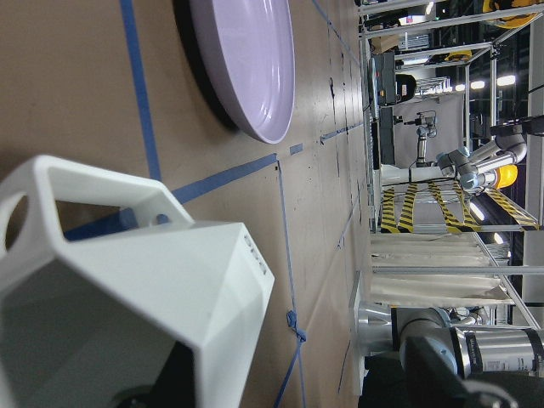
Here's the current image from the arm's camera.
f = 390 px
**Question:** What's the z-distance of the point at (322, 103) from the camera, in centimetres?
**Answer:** The depth is 73.7 cm.

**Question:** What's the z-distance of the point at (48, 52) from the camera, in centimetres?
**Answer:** The depth is 15.0 cm.

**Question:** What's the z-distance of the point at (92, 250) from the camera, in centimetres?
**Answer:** The depth is 10.7 cm.

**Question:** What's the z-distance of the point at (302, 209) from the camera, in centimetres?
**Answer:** The depth is 53.9 cm.

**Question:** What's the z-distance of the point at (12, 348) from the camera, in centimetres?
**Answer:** The depth is 12.6 cm.

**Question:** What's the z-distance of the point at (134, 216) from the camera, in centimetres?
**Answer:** The depth is 19.1 cm.

